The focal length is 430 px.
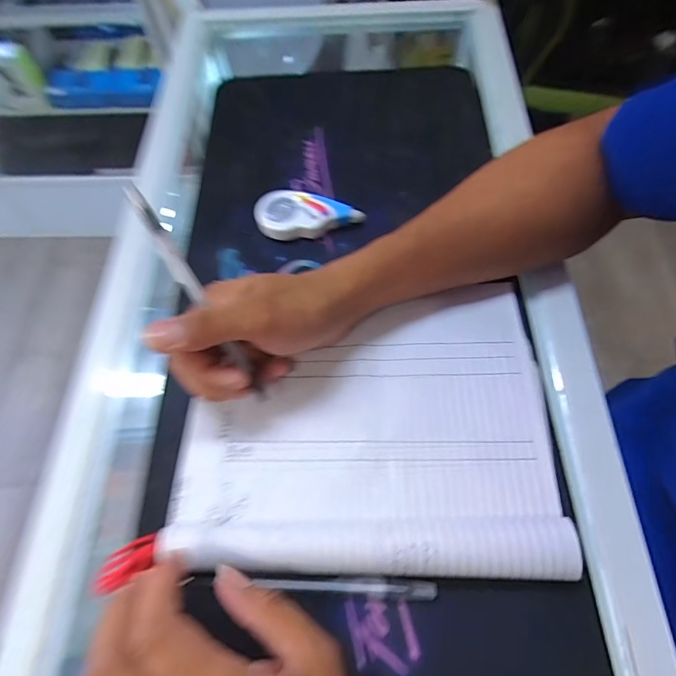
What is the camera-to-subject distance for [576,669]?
9.71 inches

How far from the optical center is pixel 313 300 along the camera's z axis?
276 millimetres

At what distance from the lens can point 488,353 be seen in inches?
12.88

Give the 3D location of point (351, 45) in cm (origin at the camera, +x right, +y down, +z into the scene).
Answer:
(1.8, -39.4, 58.1)

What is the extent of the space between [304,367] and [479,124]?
0.324 m

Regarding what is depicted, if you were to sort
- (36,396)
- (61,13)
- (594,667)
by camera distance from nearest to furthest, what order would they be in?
(594,667) → (61,13) → (36,396)

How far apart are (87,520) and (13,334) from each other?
1525 mm

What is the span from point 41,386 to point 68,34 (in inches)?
42.55

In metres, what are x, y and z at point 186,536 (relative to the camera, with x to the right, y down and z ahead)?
(-0.093, 0.122, 0.266)

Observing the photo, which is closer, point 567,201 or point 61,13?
point 567,201

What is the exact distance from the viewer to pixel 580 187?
12.01 inches

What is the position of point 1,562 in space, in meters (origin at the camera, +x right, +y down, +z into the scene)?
(-0.992, 0.663, 1.274)

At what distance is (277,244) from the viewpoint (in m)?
0.388

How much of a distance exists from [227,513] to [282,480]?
40 mm

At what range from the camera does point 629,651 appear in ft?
0.830

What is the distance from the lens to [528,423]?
0.990ft

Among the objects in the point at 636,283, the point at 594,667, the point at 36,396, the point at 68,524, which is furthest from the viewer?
the point at 36,396

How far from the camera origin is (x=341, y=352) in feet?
1.103

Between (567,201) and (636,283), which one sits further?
(636,283)

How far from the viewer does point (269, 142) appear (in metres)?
0.440

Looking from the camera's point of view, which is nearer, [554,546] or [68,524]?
[554,546]

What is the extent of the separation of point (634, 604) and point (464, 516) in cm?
11.1

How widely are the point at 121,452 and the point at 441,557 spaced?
0.793 feet
